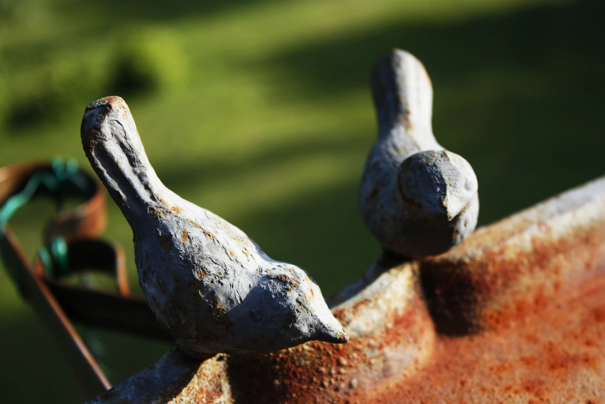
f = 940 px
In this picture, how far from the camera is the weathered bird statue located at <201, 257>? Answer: Depth: 281mm.
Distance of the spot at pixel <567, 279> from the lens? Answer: Approximately 378mm.
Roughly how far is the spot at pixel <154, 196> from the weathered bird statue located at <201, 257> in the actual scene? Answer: roughly 25mm
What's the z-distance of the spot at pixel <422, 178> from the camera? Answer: Around 307mm.
